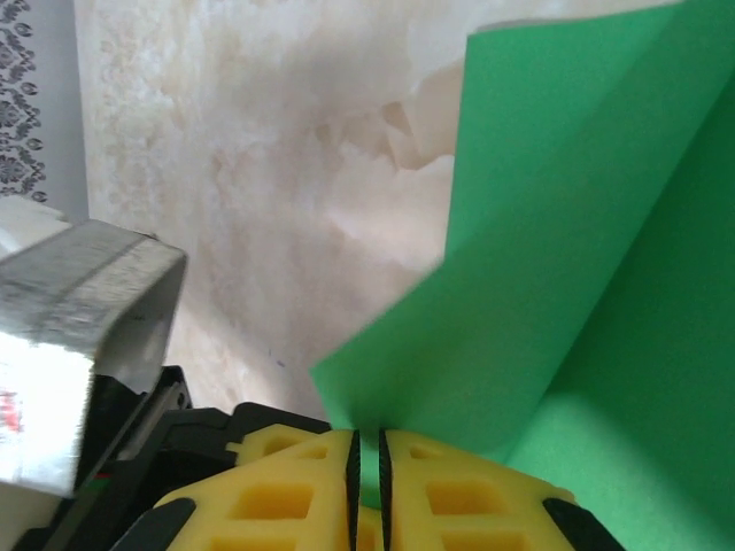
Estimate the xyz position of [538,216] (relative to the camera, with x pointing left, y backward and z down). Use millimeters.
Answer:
(-33, -88, -13)

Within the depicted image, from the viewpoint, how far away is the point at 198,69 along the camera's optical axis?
244 mm

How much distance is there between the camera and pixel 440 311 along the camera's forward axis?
3.63 inches

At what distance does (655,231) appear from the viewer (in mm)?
85

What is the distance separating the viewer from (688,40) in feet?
0.25

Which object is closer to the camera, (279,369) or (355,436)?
(355,436)

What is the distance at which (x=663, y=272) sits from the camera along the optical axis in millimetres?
84

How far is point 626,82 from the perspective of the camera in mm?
82

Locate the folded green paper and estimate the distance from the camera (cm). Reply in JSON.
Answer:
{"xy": [574, 264], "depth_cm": 8.8}

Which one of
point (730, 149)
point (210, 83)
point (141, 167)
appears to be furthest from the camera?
point (141, 167)

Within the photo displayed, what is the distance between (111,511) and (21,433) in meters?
0.03

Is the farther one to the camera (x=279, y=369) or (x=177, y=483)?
(x=279, y=369)

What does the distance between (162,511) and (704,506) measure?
0.305 feet

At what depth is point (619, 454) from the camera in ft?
0.30

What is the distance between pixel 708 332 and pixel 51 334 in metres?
0.11

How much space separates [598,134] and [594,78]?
0.01 metres

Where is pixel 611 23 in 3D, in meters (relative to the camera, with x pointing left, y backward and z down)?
(-0.047, -0.087, -0.050)

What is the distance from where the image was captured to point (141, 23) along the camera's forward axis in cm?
31.0
